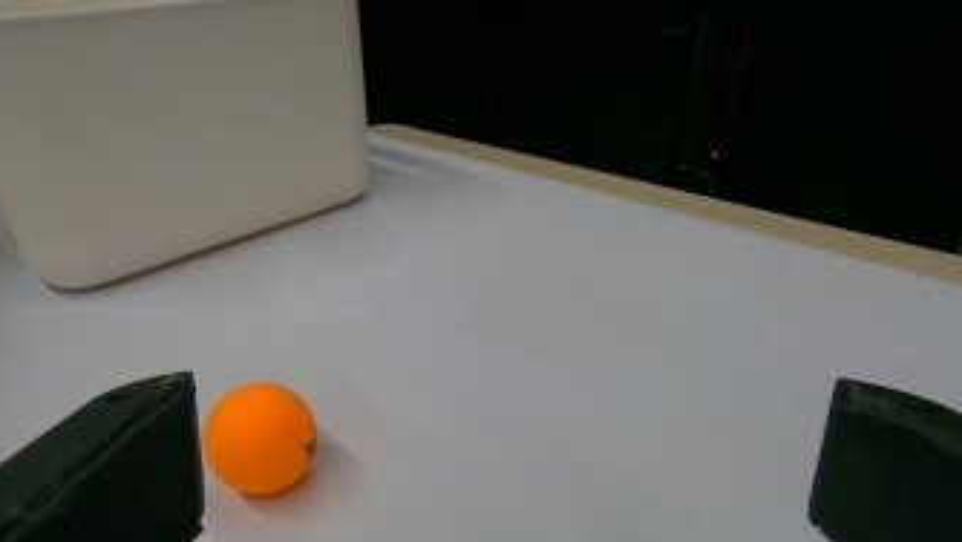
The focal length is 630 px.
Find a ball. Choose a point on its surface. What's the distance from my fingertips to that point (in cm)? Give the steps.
Where the fingertips would meet: at (492, 382), depth ≈ 11.2 cm
Ball: at (260, 436), depth ≈ 21.2 cm
Ahead = object depth - fingertip depth = 21.2 - 11.2 = 10.0 cm
Right of the fingertips ≈ -7.0 cm
Down from the fingertips ≈ 2.4 cm
Distance = √(ahead² + right² + down²) = √(10.0² + (-7.0)² + 2.4²) = 12.4 cm
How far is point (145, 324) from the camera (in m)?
0.341
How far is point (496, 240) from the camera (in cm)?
40.6
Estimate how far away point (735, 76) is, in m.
1.422
